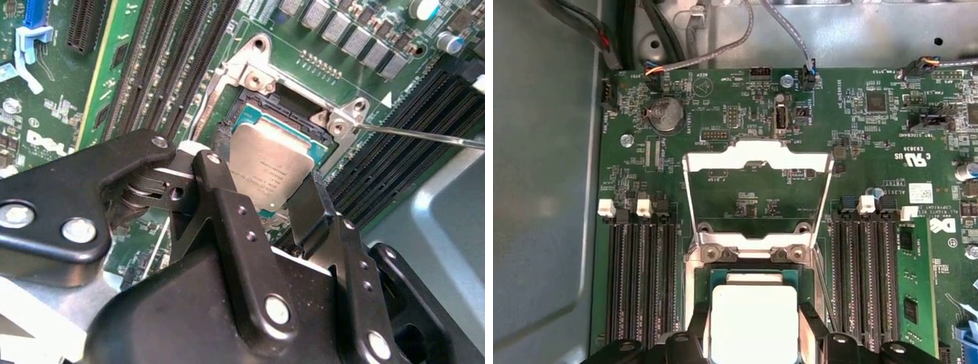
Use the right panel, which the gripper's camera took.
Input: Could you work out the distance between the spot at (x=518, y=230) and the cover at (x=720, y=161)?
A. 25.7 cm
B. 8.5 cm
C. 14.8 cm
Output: B. 8.5 cm
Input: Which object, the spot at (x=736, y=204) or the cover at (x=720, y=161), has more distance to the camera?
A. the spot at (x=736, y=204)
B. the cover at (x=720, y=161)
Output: A. the spot at (x=736, y=204)
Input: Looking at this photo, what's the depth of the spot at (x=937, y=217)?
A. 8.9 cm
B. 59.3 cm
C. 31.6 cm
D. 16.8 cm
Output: D. 16.8 cm
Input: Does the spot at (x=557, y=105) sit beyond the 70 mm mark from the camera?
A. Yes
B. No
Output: A. Yes
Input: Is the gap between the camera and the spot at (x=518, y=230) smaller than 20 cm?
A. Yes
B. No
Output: A. Yes
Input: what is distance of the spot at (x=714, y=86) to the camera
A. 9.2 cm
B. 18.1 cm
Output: B. 18.1 cm
